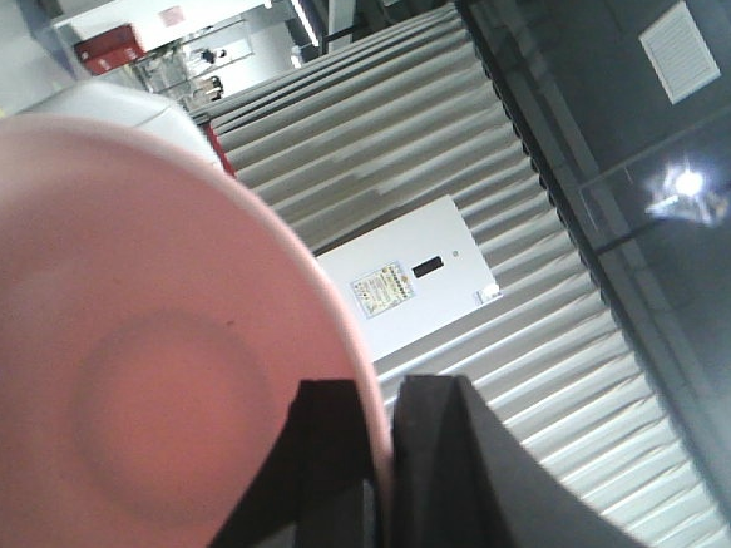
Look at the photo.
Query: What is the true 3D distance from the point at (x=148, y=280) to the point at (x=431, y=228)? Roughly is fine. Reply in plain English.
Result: About 2.9 m apart.
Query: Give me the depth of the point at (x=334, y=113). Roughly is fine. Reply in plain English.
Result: 3.9 m or so.
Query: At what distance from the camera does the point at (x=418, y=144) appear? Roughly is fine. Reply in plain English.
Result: Close to 3.8 m.
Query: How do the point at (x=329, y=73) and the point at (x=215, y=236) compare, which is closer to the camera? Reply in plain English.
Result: the point at (x=215, y=236)
